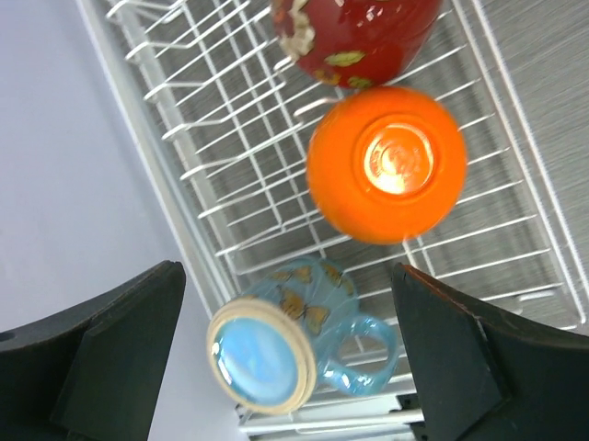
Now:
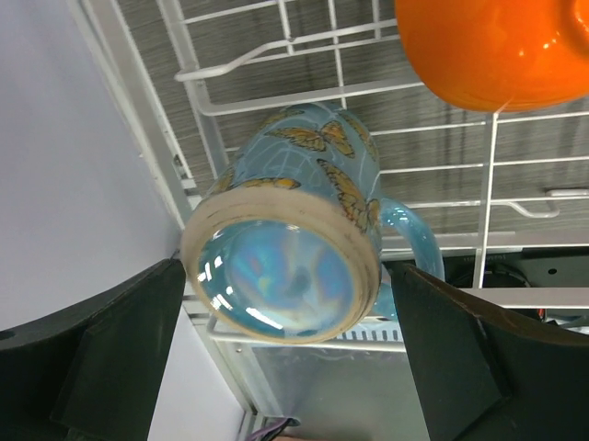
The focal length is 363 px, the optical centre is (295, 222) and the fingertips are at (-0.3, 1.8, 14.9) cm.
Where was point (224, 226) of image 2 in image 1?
[223, 323]
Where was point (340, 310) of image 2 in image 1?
[290, 389]
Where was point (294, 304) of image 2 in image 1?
[261, 381]
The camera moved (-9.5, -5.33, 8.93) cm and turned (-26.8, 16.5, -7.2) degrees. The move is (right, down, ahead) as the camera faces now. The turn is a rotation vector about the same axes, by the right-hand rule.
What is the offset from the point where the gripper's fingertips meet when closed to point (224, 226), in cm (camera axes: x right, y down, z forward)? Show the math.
Same point in image 1: (223, 323)
Lens distortion: small
Without the rotation = (223, 323) rotated by (26.8, -16.5, 7.2) degrees = (102, 132)
Parallax in x = 102 − 224 = -122 px
Pixels from centre = 102 − 295 = -193 px
Depth = (focal length × move right − pixels from centre × move ahead) / parallax = (363 × (-9.5) − (-193) × 8.93) / (-122) = (-3448.5 − (-1723.49)) / (-122) = -1725.01 / (-122) = 14.1 cm
Right of the camera = (x − centre x) × depth / focal length = (224 − 295) × 14.1 / 363 = -2.8 cm
Down from the camera = (y − centre y) × depth / focal length = (226 − 222) × 14.1 / 363 = 0.2 cm
Offset = (right, down, depth) − fingertips = (-2.8, 0.2, 14.1) − (-0.3, 1.8, 14.9) = (-2.5, -1.6, -0.8) cm
Between the fingers? maybe
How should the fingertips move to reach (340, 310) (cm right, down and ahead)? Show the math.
Same point in image 1: (290, 389)
Lens distortion: small
Without the rotation = (290, 389) rotated by (26.8, -16.5, 7.2) degrees = (176, 203)
Parallax in x = 176 − 340 = -164 px
Pixels from centre = 176 − 295 = -119 px
Depth = (focal length × move right − pixels from centre × move ahead) / parallax = (363 × (-9.5) − (-119) × 8.93) / (-164) = (-3448.5 − (-1062.67)) / (-164) = -2385.83 / (-164) = 14.5 cm
Right of the camera = (x − centre x) × depth / focal length = (340 − 295) × 14.5 / 363 = 1.8 cm
Down from the camera = (y − centre y) × depth / focal length = (310 − 222) × 14.5 / 363 = 3.5 cm
Offset = (right, down, depth) − fingertips = (1.8, 3.5, 14.5) − (-0.3, 1.8, 14.9) = (2.1, 1.7, -0.4) cm
Between the fingers? maybe
